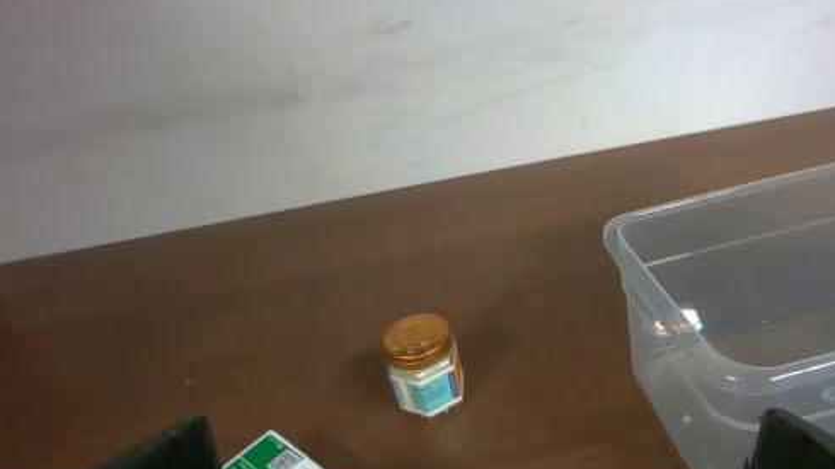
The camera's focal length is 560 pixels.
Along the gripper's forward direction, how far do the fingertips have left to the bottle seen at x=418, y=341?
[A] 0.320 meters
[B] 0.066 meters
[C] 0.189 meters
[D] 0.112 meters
[C] 0.189 meters
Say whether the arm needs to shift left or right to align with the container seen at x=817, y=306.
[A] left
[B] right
[B] right
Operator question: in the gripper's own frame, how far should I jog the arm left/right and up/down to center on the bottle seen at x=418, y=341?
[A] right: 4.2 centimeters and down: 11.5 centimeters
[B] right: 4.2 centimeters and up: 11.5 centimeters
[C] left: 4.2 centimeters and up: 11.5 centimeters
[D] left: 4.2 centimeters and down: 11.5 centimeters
[D] left: 4.2 centimeters and down: 11.5 centimeters
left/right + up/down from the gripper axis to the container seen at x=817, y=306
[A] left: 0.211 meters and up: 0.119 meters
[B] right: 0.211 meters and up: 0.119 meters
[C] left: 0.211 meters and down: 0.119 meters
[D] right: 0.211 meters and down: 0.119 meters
[D] right: 0.211 meters and down: 0.119 meters
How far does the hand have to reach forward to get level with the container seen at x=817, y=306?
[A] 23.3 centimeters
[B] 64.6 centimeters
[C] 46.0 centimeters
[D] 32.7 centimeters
[A] 23.3 centimeters
